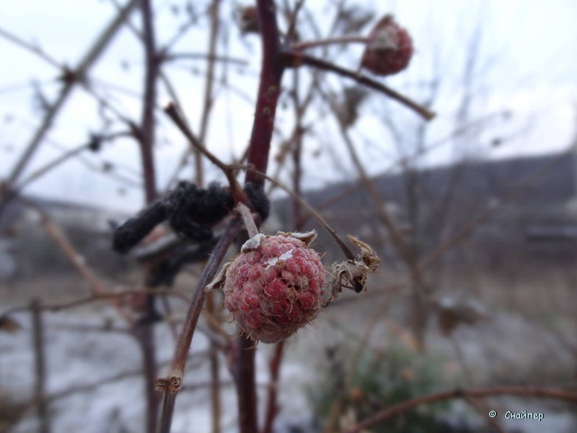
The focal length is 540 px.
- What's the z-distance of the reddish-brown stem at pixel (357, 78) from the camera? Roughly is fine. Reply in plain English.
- The depth is 0.12 m.
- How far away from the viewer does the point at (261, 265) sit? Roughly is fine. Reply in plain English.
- About 0.09 m.
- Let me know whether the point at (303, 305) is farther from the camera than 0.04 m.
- yes
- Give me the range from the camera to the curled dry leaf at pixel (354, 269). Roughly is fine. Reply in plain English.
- Close to 0.09 m.
